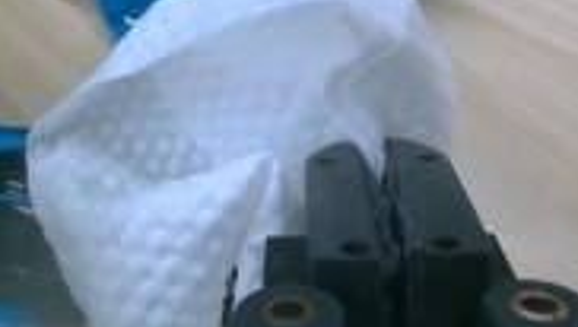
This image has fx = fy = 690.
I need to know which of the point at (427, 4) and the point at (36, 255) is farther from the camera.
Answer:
the point at (427, 4)
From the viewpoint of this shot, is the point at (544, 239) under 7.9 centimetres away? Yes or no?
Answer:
no
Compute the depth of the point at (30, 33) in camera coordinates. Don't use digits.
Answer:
twenty-seven centimetres
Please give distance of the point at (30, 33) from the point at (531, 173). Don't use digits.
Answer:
nineteen centimetres
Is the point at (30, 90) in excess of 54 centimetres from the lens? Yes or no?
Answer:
no
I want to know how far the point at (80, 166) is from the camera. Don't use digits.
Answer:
eleven centimetres
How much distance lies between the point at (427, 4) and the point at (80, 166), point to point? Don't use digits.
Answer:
fifteen centimetres
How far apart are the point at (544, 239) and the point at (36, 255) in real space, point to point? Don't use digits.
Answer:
twelve centimetres
